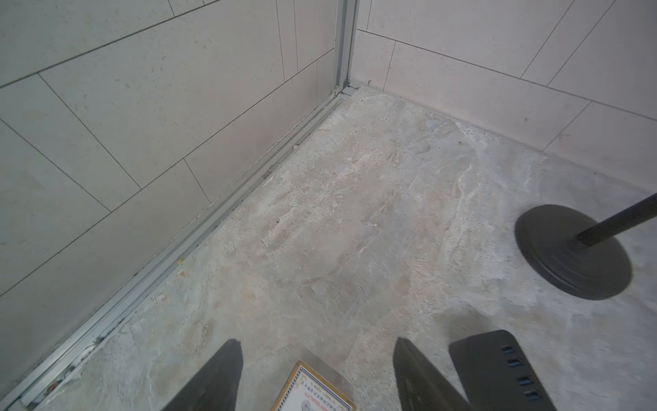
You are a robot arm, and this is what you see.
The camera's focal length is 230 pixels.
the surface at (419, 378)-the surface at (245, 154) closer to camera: surface at (419, 378)
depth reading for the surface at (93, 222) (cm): 23.8
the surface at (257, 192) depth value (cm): 31.8
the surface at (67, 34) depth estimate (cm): 16.2
